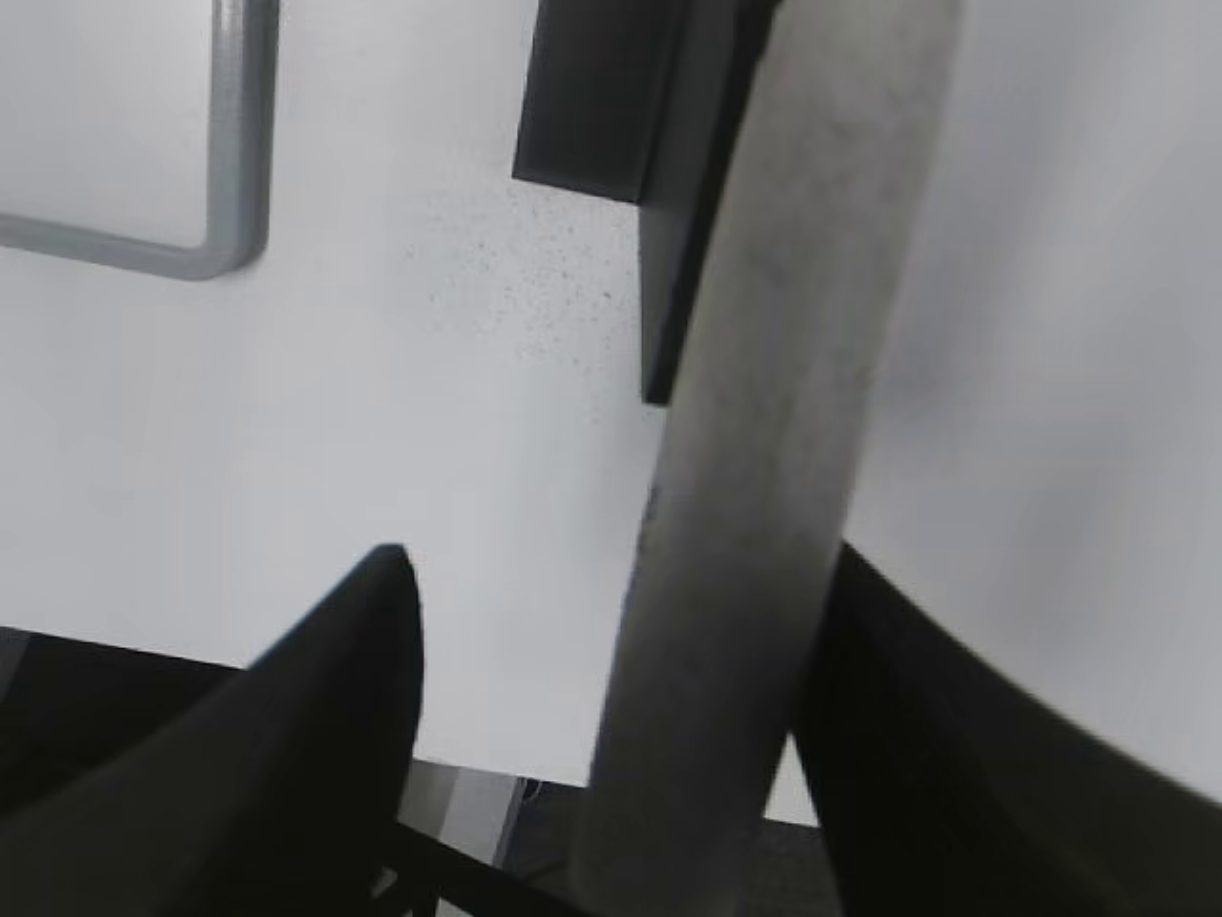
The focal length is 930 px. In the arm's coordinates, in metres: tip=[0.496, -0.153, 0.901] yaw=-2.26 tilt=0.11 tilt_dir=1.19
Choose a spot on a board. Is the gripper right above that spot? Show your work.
Board: at (230, 191)
Spot straight below the gripper: (605, 620)
Error right in the image ≈ -0.096 m
Error up in the image ≈ 0.027 m
Image right, in the arm's axes = (cos(yaw), sin(yaw)) = (cos(-2.26), sin(-2.26)) = (-0.636, -0.772)
Image up, in the arm's axes = (-sin(yaw), cos(yaw)) = (0.772, -0.636)
Move = error right × image right + error up × image up = -0.096 × (-0.636, -0.772) + 0.027 × (0.772, -0.636) = (0.082, 0.057) m
Target = tip + move = (0.496, -0.153) + (0.082, 0.057) = (0.578, -0.096) m
Length of the move = √(0.082² + 0.057²) = 0.100 m
Lined up (within 0.02 m)? 0.100 ≥ 0.02, so no
